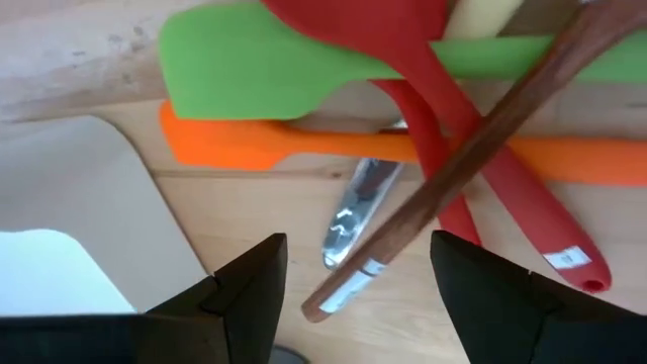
how much do we translate the arm in the plane normal to the approach direction to target the red spoon at (376,26)
[mm] Answer in a sentence. Answer: You point straight at the red spoon at (376,26) after moving 4 millimeters to the right and 66 millimeters up.
How far would the fingers have to move in a straight line to touch the brown spoon at (608,19) in mm? Answer in a sentence. Answer: The distance from the fingertips to the brown spoon at (608,19) is 89 millimeters.
If I want the fingers aimed exactly at the green spatula at (248,71), how do I shift them without going forward in mm? Answer in a sentence. Answer: To face the green spatula at (248,71) head-on, the hand should translate 37 millimeters to the left and 54 millimeters up.
